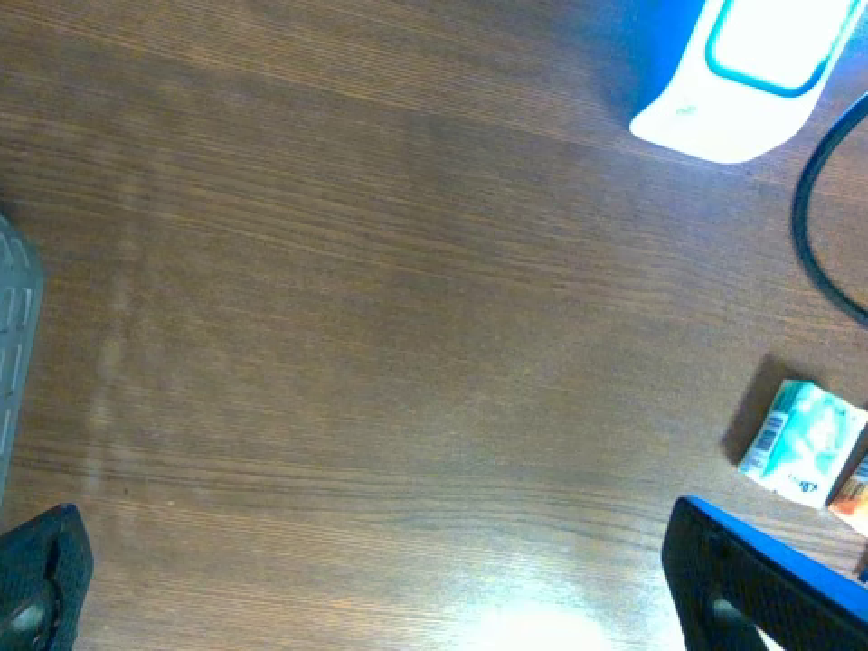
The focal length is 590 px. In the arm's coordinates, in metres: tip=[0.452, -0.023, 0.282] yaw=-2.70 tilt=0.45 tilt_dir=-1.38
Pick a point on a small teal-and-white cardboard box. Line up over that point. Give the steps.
Small teal-and-white cardboard box: pixel (803, 436)
Spot straight below the gripper: (327, 370)
Gap right in the image: about 0.323 m
Gap up in the image: about -0.043 m
Image right, in the arm's axes = (cos(yaw), sin(yaw)) = (cos(-2.70), sin(-2.70)) = (-0.904, -0.427)
Image up, in the arm's axes = (-sin(yaw), cos(yaw)) = (0.427, -0.904)
Move = gap right * image right + gap up * image up = 0.323 * (-0.904, -0.427) + (-0.043) * (0.427, -0.904) = (-0.310, -0.099) m
Goal = tip + move = (0.452, -0.023) + (-0.310, -0.099) = (0.142, -0.122) m
Length of the move = sqrt((-0.310)^2 + (-0.099)^2) = 0.325 m
Lined up before the move (within 0.02 m)? 0.325 >= 0.02, so no
